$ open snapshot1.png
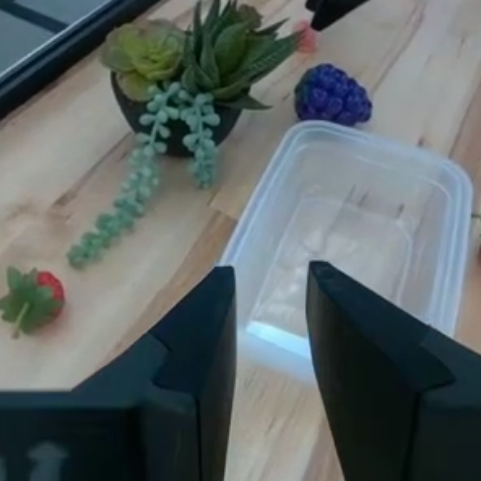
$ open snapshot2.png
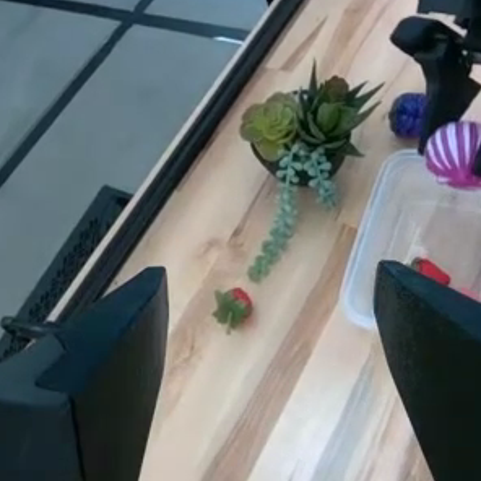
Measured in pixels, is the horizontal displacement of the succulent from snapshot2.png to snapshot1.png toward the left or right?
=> Left
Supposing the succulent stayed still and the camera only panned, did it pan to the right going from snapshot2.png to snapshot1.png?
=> Yes
